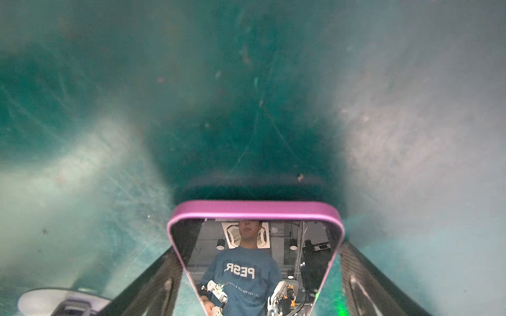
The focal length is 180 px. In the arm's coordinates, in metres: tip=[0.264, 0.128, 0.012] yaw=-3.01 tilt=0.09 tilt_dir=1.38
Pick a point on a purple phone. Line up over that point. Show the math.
Purple phone: pixel (257, 251)
Spot straight below the gripper: (260, 253)
Gap right in the picture ≈ -0.001 m
Gap up in the picture ≈ 0.015 m
Picture right, in the arm's axes = (cos(yaw), sin(yaw)) = (cos(-3.01), sin(-3.01)) = (-0.991, -0.131)
Picture up, in the arm's axes = (-sin(yaw), cos(yaw)) = (0.131, -0.991)
Move = gap right · picture right + gap up · picture up = -0.001 · (-0.991, -0.131) + 0.015 · (0.131, -0.991) = (0.003, -0.015) m
Goal = tip + move = (0.264, 0.128) + (0.003, -0.015) = (0.267, 0.113) m
Length of the move = √(0.003² + (-0.015)²) = 0.015 m
Lined up before moving (within 0.02 m)? 0.015 < 0.02, so yes
